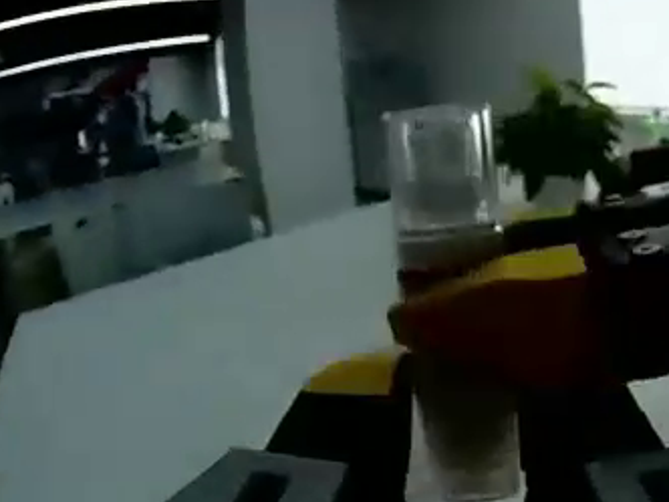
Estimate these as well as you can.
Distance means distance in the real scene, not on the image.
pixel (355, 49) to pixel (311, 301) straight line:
318 centimeters
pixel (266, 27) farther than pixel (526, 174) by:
157 centimeters
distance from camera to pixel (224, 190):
126 centimeters
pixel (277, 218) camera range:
293 centimeters
